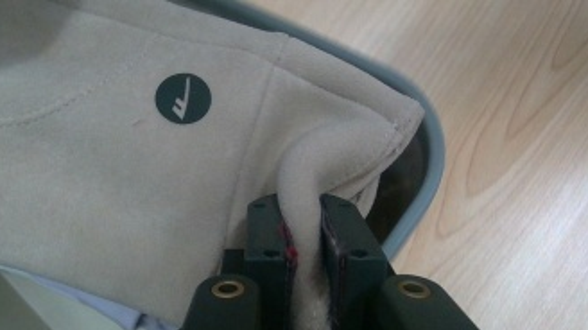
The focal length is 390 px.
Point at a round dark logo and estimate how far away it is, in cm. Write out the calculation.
Position in the image: (183, 94)
Edges: (156, 98), (210, 98)
Span in pixels = 210 - 156 = 54 px
Actual span ≈ 1.9 cm
Depth = focal length * actual span / span in pixels = 390 * 1.9 / 54 = 13.7 cm
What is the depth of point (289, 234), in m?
0.092
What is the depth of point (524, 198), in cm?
19.8
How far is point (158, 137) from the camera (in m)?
0.126
